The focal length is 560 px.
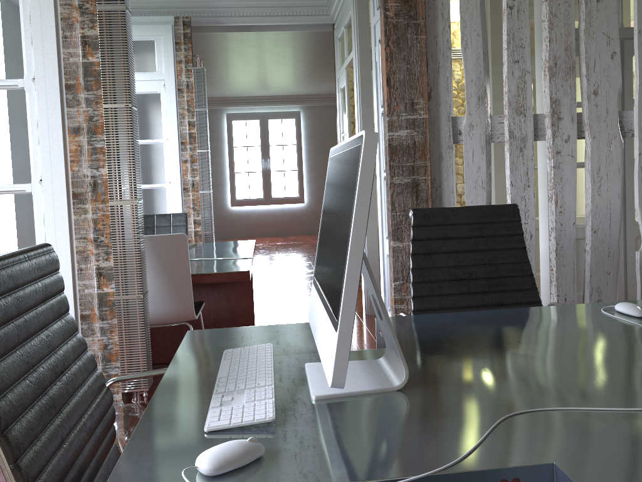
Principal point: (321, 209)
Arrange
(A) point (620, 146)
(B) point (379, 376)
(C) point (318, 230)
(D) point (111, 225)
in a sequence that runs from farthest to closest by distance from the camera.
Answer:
(C) point (318, 230), (A) point (620, 146), (D) point (111, 225), (B) point (379, 376)

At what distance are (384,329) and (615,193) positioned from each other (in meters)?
1.82

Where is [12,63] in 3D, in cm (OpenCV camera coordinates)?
(-127, -60, 229)

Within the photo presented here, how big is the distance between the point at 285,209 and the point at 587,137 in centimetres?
981

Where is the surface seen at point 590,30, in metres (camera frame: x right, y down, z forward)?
(1.18, -0.79, 2.44)

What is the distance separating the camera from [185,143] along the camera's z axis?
17.7ft

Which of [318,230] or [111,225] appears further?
[318,230]

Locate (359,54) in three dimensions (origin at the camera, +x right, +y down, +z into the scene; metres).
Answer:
(0.32, -1.27, 4.57)

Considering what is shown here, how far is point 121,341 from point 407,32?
1.76 meters

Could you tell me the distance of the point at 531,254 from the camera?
246cm

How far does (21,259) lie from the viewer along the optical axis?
1.13 metres

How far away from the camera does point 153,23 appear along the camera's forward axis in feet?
17.4

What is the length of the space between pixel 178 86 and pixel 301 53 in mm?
3092

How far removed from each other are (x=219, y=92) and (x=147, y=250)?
29.0ft

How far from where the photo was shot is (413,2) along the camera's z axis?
231 centimetres

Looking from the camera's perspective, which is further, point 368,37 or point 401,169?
point 368,37

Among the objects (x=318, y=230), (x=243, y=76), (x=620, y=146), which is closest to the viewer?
(x=620, y=146)

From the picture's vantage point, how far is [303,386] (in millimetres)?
1103

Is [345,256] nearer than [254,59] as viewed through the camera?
Yes

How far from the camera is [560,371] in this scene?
1.13m

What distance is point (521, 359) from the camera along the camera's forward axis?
1.21m

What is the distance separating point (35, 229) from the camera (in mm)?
2328

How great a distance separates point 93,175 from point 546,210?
305 cm
